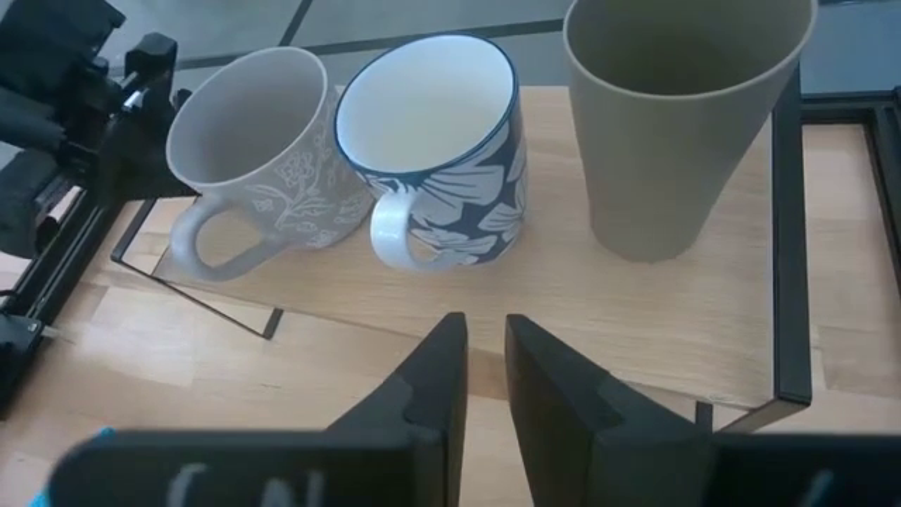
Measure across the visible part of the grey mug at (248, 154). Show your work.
Actual span ≈ 11.7 cm
Endpoints: (220, 70), (280, 250)
Span in pixels = √((280 - 220)² + (250 - 70)²) = 190 px
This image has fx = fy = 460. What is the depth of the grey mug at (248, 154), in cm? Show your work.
Distance = focal length × actual span / span in pixels = 460 × 11.7 / 190 = 28.3 cm
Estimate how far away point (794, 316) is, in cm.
21.1
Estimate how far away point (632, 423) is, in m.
0.062
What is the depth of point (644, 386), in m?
0.223
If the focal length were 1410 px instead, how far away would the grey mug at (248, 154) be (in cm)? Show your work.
Distance = focal length × actual span / span in pixels = 1410 × 11.7 / 190 = 86.8 cm
